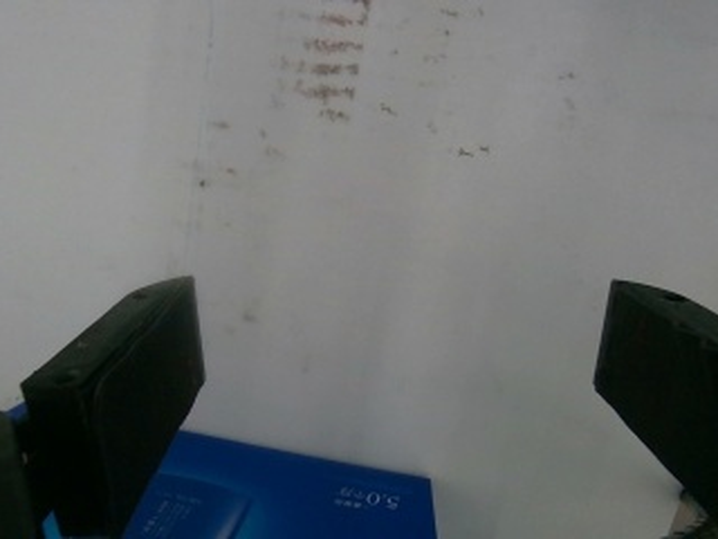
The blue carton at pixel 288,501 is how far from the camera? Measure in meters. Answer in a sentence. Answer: From where the picture was taken, the blue carton at pixel 288,501 is about 0.244 meters away.
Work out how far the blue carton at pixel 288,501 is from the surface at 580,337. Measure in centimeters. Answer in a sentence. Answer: In the real scene, the blue carton at pixel 288,501 and the surface at 580,337 are separated by 17.3 centimeters, point to point.
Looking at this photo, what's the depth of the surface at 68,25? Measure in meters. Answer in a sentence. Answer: The estimated depth of the surface at 68,25 from the camera is 0.247 meters.
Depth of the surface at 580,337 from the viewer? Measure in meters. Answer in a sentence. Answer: Looking through the camera, the surface at 580,337 is about 0.260 meters away.
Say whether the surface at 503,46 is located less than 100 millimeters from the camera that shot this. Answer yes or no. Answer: no
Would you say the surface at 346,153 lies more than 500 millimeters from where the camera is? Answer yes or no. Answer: no
